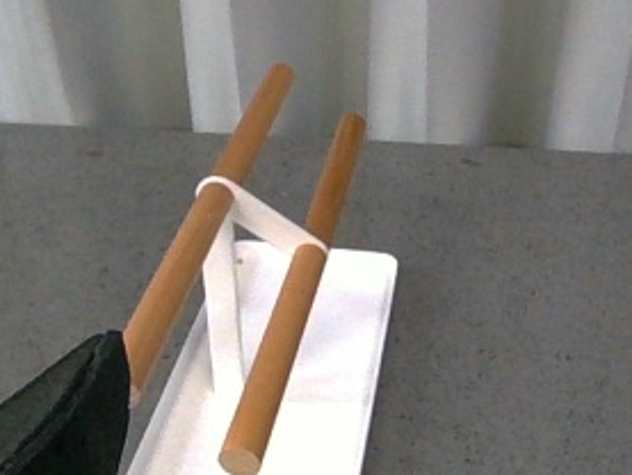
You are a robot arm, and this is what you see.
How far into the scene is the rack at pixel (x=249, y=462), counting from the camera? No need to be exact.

about 0.32 metres

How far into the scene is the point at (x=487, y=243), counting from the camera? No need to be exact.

about 0.60 metres

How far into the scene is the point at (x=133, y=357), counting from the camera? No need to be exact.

about 0.31 metres

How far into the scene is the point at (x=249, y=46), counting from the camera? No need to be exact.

about 0.67 metres

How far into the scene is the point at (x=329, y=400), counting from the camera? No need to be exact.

about 0.48 metres

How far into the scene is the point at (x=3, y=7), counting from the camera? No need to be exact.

about 0.68 metres

